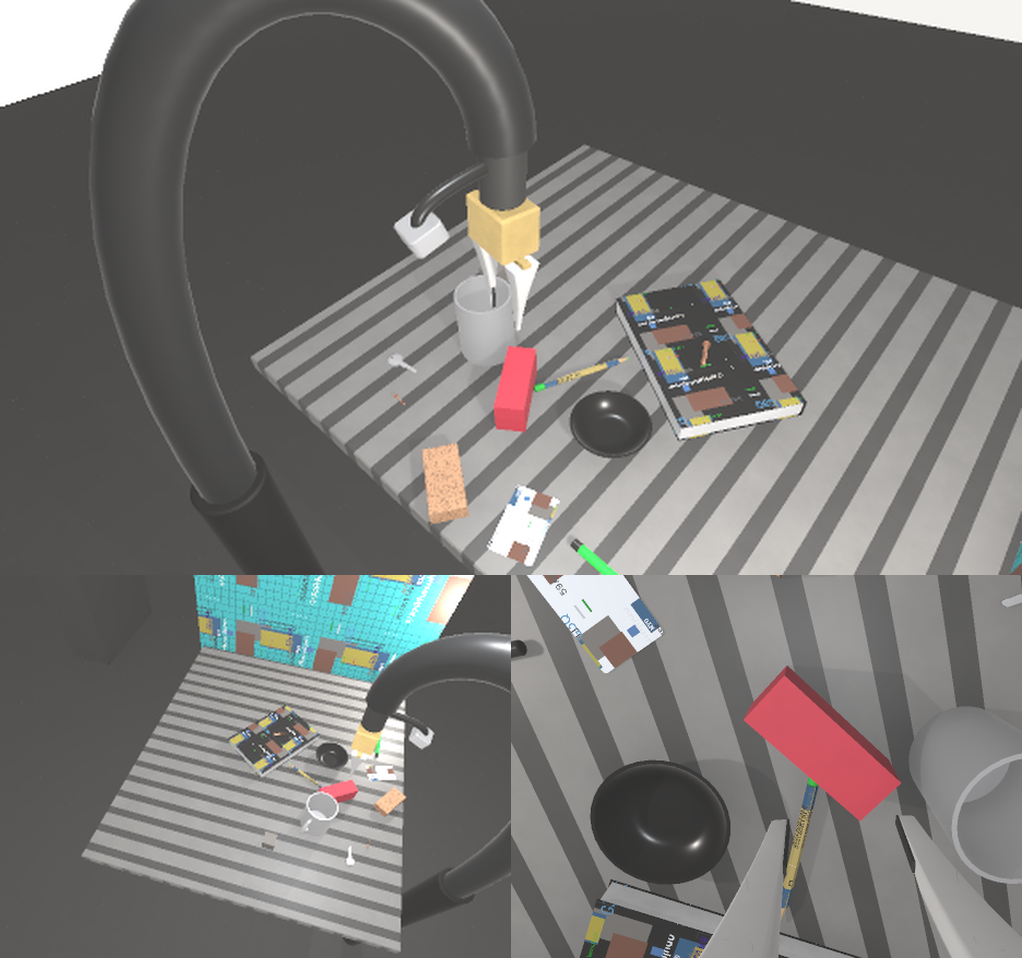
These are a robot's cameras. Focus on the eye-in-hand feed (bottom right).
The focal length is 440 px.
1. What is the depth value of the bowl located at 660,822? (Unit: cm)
36.4 cm.
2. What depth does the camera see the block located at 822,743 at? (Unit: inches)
11.3 in.
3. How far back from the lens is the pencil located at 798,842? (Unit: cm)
35.6 cm.
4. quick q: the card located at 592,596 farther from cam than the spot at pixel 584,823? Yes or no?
No.
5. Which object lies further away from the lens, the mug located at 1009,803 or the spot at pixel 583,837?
The spot at pixel 583,837.
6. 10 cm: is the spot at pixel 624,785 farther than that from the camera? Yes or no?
Yes.
